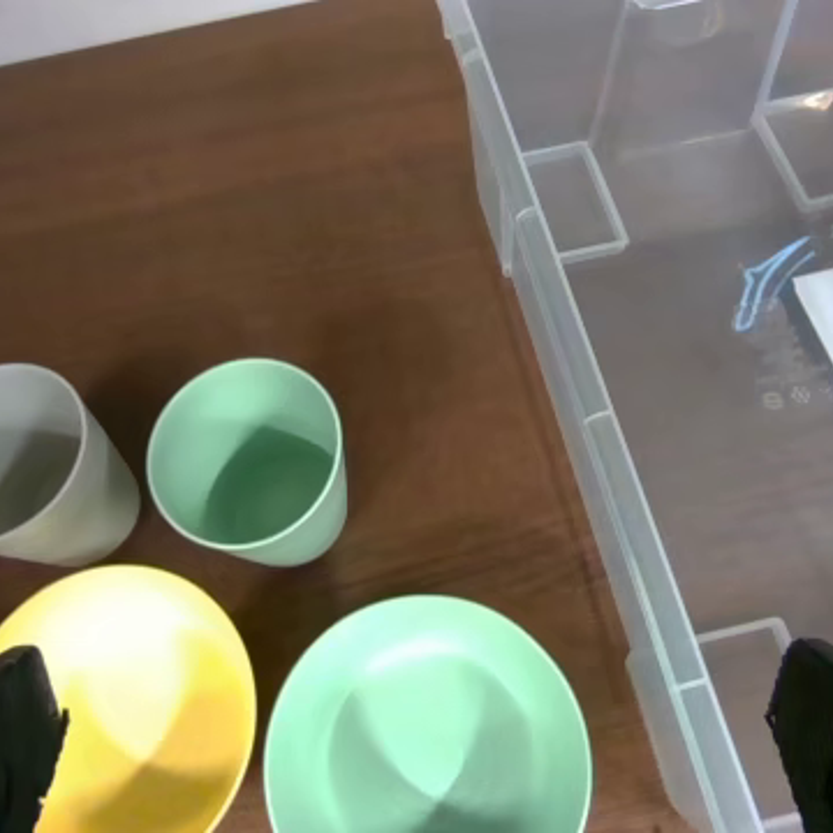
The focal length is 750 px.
Input: Assuming grippers parked at each side edge of the image and the closer one picks things up, will the left gripper pick up the cup?
Output: yes
Input: With a left-right mirroring error, which side of the gripper would the cup show up on in the camera image, right or left?
Output: right
